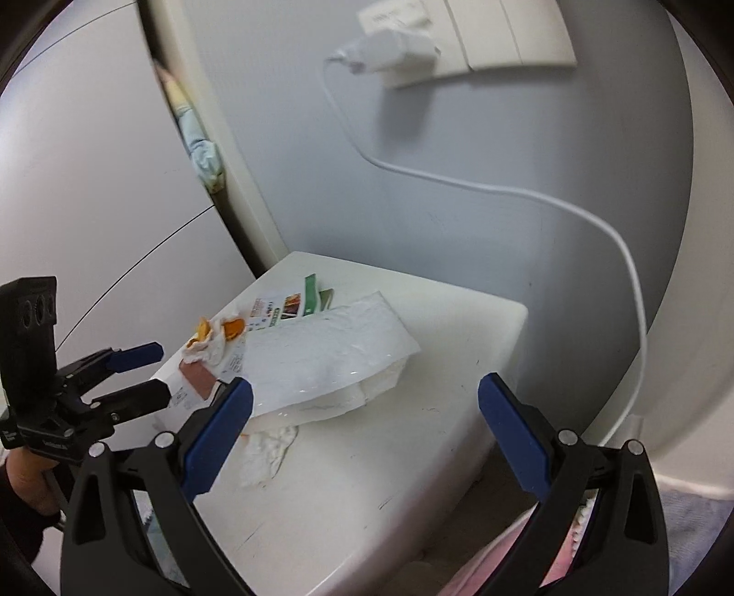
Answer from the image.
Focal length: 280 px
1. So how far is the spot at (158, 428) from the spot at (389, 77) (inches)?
Approximately 17.4 inches.
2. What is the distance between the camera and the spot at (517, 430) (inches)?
Approximately 2.9 inches.
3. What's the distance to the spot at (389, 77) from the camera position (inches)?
Approximately 7.4 inches.
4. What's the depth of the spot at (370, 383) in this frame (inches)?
Approximately 7.5 inches.
